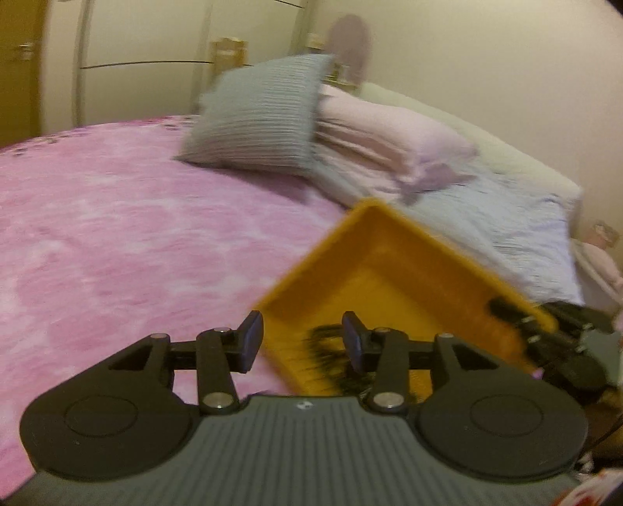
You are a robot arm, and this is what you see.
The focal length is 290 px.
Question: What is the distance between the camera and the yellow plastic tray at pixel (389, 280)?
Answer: ~14.1 inches

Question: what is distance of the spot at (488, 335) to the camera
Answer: ~10.4 inches

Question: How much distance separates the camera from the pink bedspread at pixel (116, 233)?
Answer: ~17.0 inches

